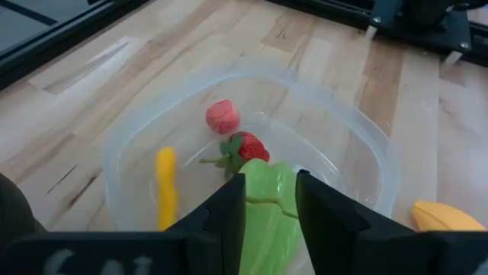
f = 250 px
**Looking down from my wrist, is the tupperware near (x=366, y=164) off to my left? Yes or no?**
no

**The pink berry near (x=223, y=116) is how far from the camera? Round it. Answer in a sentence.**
It's roughly 21 centimetres from the lens.

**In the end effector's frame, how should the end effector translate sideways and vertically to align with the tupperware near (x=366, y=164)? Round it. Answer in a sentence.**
It's 10 centimetres to the right and 4 centimetres down.

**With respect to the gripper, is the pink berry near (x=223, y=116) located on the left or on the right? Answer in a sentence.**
I'm going with left.

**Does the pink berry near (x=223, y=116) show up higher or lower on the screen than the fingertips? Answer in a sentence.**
The pink berry near (x=223, y=116) is higher in the shot.

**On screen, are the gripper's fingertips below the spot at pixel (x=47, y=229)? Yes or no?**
No.

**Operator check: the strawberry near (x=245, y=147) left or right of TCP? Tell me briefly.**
Left, judging by the image.

